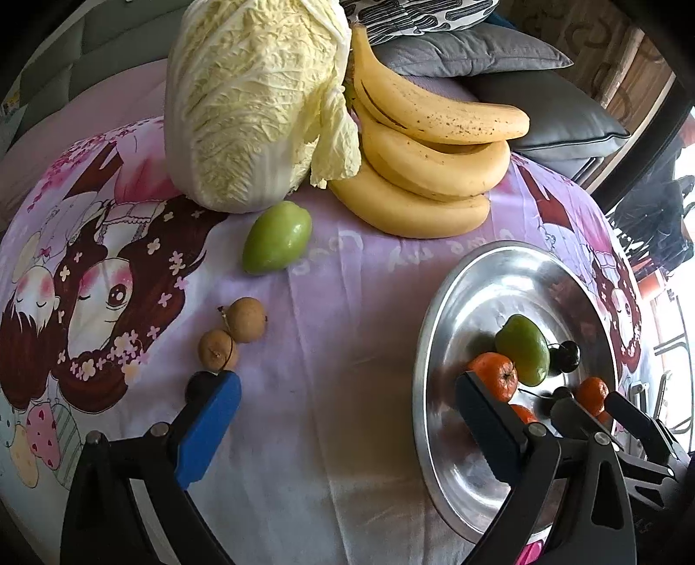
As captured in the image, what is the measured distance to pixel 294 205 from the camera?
0.163 meters

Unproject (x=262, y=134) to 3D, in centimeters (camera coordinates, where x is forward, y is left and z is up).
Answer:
(10.9, 4.2, 8.1)

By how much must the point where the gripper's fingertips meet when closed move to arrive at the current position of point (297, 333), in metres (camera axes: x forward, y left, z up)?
(0.030, 0.030, 0.014)

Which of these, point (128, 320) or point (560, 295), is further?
point (560, 295)

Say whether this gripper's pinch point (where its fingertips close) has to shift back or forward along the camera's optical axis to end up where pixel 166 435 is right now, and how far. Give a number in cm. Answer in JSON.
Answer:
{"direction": "back", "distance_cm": 7.0}

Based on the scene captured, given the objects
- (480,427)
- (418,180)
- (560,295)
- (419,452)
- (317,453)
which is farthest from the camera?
(560,295)

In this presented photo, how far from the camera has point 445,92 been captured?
35.2cm

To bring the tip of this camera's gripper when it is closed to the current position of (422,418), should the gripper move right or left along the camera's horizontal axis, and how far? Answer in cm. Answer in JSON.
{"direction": "right", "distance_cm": 3.8}

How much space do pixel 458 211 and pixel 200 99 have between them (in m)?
0.197

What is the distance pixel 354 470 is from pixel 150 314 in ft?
0.548

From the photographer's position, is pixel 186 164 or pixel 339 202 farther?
pixel 339 202

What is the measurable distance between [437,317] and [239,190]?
14.2 cm

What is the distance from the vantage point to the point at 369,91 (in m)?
0.128

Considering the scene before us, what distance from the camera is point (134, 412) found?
0.121 metres

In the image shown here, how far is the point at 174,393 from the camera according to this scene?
0.438 ft

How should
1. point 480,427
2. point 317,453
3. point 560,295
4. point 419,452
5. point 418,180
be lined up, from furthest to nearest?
point 560,295 → point 418,180 → point 317,453 → point 419,452 → point 480,427

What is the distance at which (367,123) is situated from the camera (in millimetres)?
153

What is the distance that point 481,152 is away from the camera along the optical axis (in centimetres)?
17.8

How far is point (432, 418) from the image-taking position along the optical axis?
14.5 centimetres

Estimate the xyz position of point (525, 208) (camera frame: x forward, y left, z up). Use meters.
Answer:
(0.256, -0.218, 0.110)

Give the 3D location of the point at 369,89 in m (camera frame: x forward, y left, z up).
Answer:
(0.127, -0.014, 0.129)

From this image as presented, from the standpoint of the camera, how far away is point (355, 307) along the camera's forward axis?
17.2cm

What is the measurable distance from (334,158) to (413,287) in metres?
0.106

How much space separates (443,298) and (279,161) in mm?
124

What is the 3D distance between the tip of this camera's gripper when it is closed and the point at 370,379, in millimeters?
32

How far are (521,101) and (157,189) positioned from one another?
566 mm
